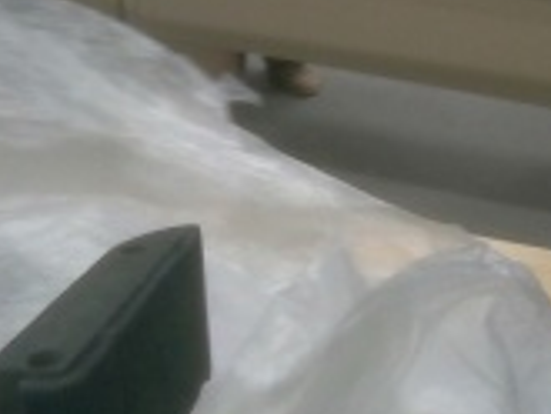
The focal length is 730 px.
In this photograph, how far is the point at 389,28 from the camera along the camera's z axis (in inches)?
64.84

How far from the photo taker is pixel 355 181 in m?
2.023

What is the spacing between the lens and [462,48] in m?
1.609

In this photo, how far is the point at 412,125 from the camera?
236.4 cm
